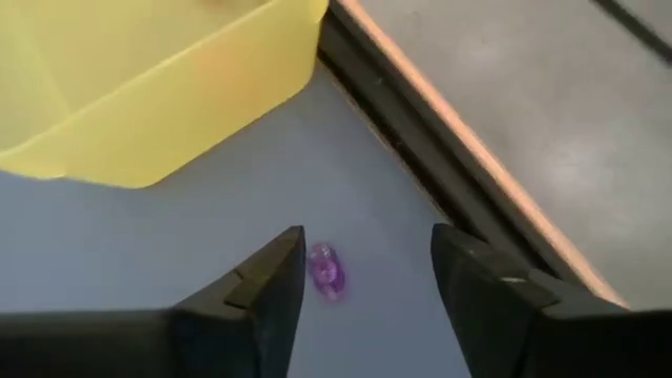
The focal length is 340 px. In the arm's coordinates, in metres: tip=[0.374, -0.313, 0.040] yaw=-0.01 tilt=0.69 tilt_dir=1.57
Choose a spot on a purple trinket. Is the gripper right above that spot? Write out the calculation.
Purple trinket: pixel (324, 270)
Where the gripper would land: (359, 261)
Offset right in the image ≈ -0.015 m
Offset up in the image ≈ -0.003 m
Image right, in the arm's axes = (cos(yaw), sin(yaw)) = (cos(-0.01), sin(-0.01)) = (1.000, -0.010)
Image up, in the arm's axes = (-sin(yaw), cos(yaw)) = (0.010, 1.000)
Move = offset right × image right + offset up × image up = -0.015 × (1.000, -0.010) + (-0.003) × (0.010, 1.000) = (-0.015, -0.003) m
New position = tip + move = (0.374, -0.313) + (-0.015, -0.003) = (0.359, -0.316) m
Length of the move = √((-0.015)² + (-0.003)²) = 0.015 m
Lined up (within 0.02 m)? 0.015 < 0.02, so yes
